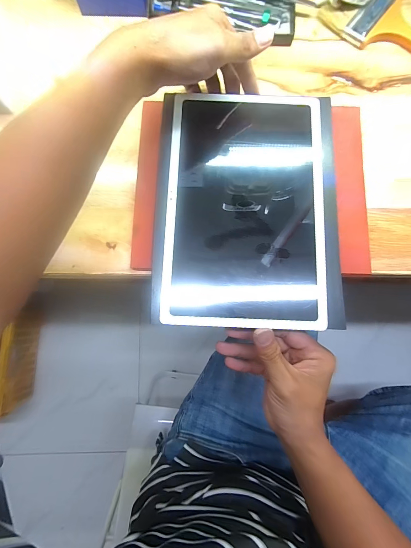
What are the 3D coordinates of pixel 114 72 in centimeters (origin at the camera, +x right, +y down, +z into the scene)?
(-6.4, -14.2, 19.3)

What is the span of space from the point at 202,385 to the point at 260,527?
0.205 metres

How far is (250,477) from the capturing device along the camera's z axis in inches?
14.04

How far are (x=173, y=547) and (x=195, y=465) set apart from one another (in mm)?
179

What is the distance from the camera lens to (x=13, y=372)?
82.9cm

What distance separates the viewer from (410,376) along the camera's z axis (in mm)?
929

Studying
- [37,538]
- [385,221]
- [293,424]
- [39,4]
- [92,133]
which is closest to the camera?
[92,133]

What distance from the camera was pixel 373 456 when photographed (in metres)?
0.434

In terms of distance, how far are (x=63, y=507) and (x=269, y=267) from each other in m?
1.086

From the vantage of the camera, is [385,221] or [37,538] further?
[37,538]

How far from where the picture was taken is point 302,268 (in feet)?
0.862

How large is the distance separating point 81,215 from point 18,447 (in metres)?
0.926

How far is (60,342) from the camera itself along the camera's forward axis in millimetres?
926

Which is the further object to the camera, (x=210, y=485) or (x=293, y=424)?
(x=210, y=485)

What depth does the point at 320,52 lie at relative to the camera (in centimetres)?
32.9

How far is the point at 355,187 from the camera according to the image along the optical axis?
0.990ft

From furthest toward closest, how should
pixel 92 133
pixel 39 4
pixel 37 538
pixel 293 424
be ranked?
pixel 37 538 → pixel 39 4 → pixel 293 424 → pixel 92 133

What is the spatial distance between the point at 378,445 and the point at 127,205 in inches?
21.39

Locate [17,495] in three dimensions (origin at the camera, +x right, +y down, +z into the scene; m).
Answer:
(-0.566, 0.667, 0.826)

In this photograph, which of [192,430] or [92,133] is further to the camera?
[192,430]

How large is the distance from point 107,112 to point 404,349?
1.130 m

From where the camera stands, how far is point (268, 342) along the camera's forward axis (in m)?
0.254

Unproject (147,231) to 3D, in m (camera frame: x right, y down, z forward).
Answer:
(-0.059, -0.043, 0.280)
